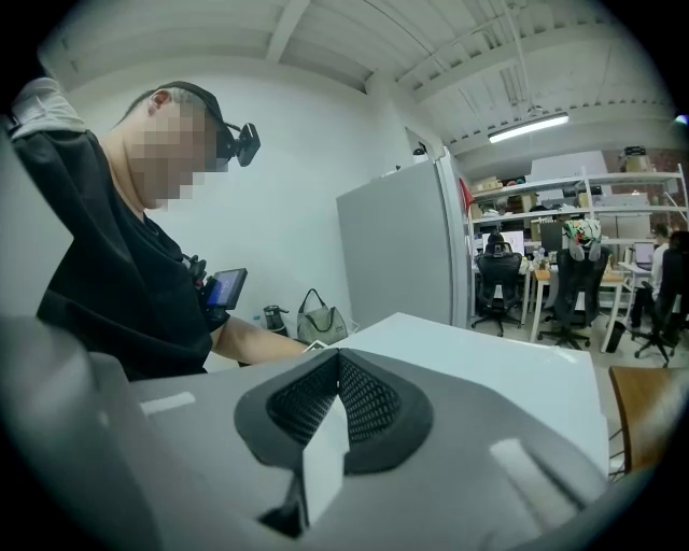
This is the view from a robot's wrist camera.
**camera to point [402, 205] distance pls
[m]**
0.554 metres

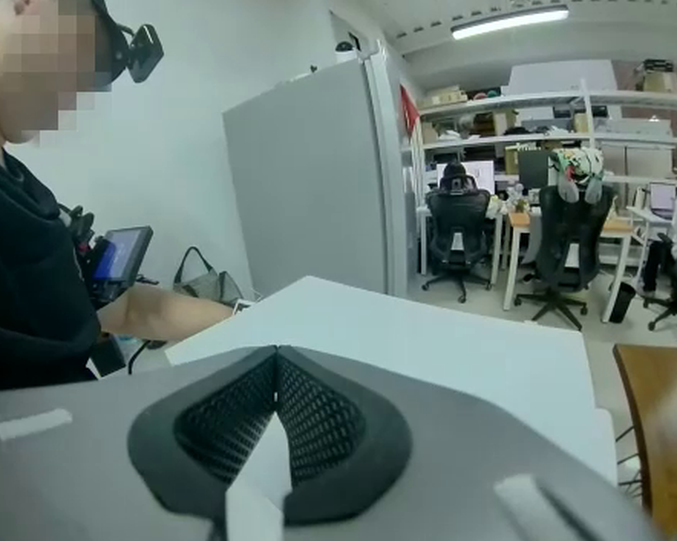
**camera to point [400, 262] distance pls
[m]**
0.568 metres

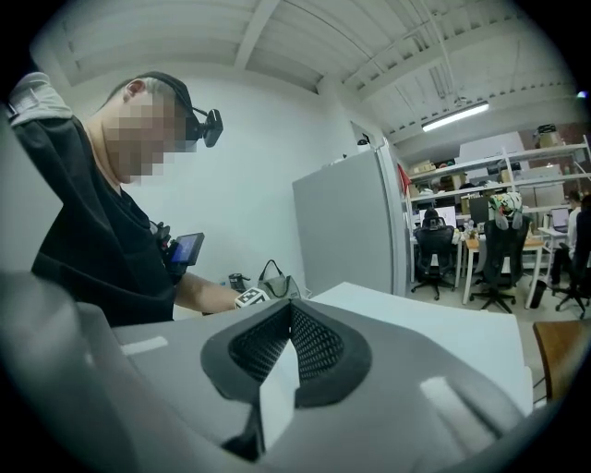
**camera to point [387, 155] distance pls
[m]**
0.414 metres

